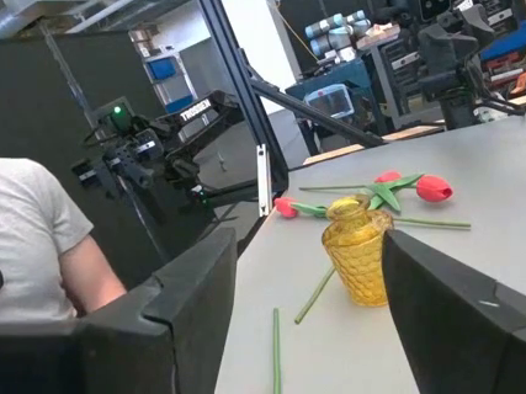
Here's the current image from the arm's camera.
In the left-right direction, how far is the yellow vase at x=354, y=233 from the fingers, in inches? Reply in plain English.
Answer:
For the fingers to line up with the yellow vase at x=354, y=233, the hand should shift 2.5 in to the right.
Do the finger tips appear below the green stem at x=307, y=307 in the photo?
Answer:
No.
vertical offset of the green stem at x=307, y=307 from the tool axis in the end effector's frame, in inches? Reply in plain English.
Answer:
The gripper's vertical error to the green stem at x=307, y=307, expressed in its own frame, is 8.9 in down.
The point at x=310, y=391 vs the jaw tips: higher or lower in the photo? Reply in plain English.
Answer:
The point at x=310, y=391 is lower in the photo.
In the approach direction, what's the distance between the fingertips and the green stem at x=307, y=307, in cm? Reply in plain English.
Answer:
The gripper's remaining advance to be level with the green stem at x=307, y=307 is 25.2 cm.
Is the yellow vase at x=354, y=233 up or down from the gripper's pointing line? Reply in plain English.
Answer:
In the gripper's frame, the vertical direction toward the yellow vase at x=354, y=233 is down.
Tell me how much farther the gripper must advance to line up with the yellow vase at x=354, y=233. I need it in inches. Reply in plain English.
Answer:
Depth-wise, along the approach, the yellow vase at x=354, y=233 lies in front of the fingers by 9.2 in.
